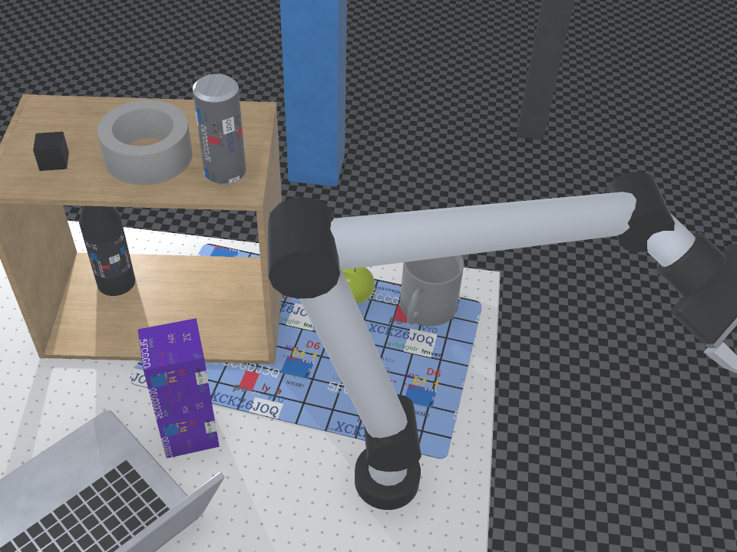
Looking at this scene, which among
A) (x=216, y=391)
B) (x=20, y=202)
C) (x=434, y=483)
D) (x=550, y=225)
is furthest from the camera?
(x=216, y=391)

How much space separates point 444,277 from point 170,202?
1.654 ft

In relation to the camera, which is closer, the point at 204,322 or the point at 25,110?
the point at 25,110

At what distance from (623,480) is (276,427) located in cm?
114.7

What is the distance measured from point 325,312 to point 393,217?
0.117 metres

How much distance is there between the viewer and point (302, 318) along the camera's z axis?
139.1cm

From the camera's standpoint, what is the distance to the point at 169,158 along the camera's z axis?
109.7 centimetres

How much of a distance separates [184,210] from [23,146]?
152.5cm

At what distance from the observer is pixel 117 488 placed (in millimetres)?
1170

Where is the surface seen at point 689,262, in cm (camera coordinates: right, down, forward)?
(37.8, -1.6, 104.7)

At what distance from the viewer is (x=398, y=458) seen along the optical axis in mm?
1091

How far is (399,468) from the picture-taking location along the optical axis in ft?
3.637

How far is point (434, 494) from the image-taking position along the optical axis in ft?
3.916

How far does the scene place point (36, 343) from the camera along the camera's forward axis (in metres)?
1.296

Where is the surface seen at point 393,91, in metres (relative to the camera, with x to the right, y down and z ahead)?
(0.088, -0.648, 3.116)

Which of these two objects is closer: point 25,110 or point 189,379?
point 189,379

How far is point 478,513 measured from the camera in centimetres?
117.6
